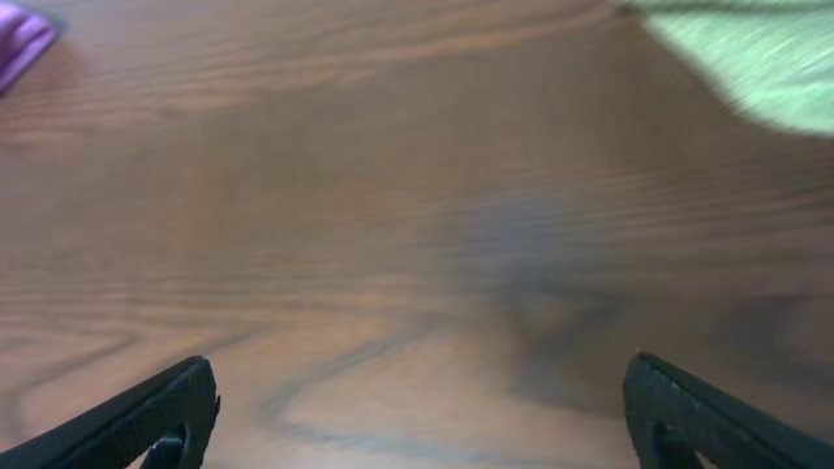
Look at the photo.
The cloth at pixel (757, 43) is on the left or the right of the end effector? Right
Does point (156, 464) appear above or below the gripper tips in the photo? Below
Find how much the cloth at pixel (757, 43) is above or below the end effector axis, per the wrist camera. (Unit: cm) 7.0 centimetres up
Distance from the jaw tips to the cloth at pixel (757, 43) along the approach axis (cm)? 15.3 centimetres
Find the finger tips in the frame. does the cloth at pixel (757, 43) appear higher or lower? Higher
